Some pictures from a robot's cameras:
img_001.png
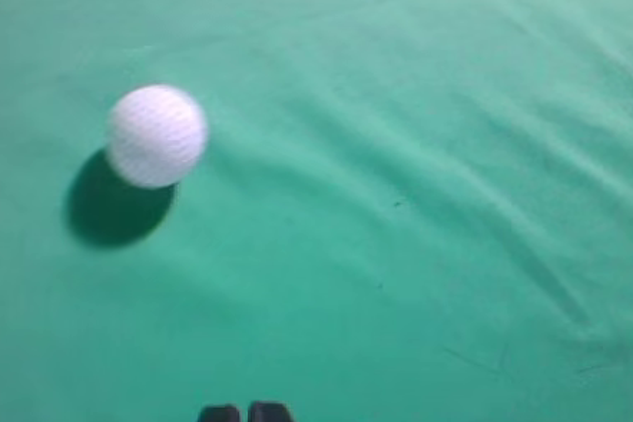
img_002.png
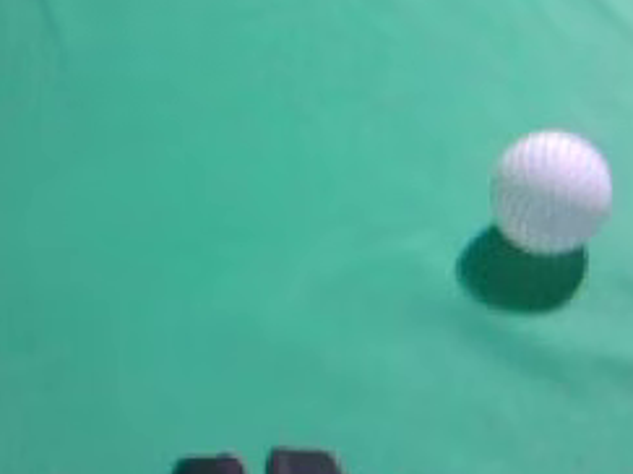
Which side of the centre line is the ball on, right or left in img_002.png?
right
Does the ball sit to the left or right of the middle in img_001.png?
left
